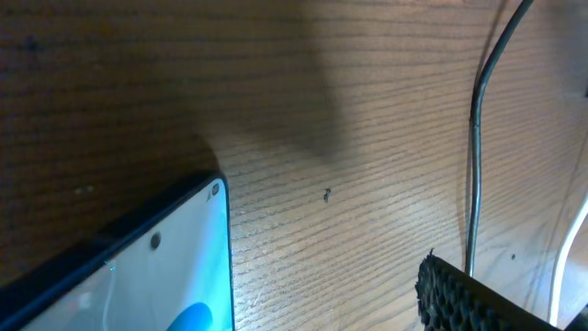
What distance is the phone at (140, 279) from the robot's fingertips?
45 millimetres

